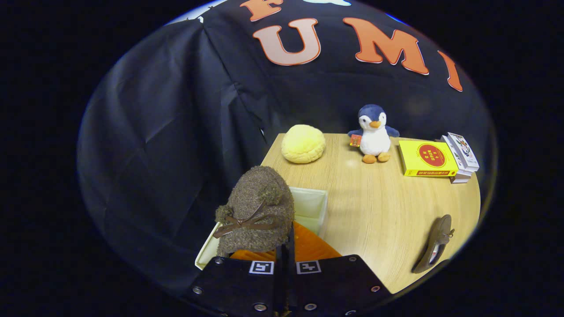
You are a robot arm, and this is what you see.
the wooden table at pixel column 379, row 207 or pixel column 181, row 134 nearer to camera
The wooden table at pixel column 379, row 207 is the nearer one.
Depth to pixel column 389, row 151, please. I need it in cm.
Somewhere near 49.7 cm.
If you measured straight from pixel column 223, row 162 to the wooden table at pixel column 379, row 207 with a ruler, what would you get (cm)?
roughly 83.2 cm
